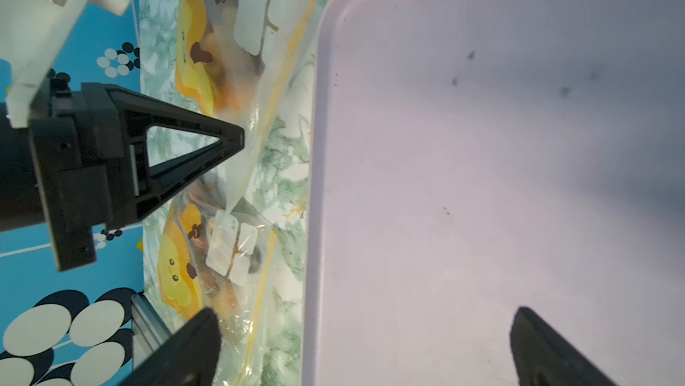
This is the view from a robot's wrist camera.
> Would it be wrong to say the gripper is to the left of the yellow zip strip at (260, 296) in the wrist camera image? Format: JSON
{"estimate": "yes"}
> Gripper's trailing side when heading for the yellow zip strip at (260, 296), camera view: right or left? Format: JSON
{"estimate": "right"}
